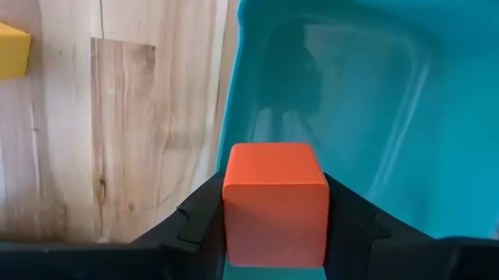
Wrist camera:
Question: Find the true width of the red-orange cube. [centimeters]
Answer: 3.0 centimeters

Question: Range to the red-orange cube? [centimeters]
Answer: 8.1 centimeters

